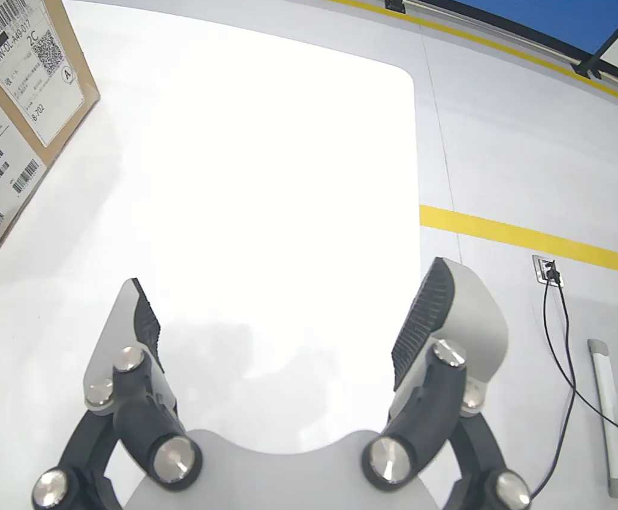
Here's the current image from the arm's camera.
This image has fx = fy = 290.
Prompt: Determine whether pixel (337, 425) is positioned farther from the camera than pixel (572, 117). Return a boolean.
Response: False

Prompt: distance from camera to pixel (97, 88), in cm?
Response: About 28.8cm

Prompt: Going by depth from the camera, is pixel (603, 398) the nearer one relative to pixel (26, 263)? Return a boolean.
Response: False

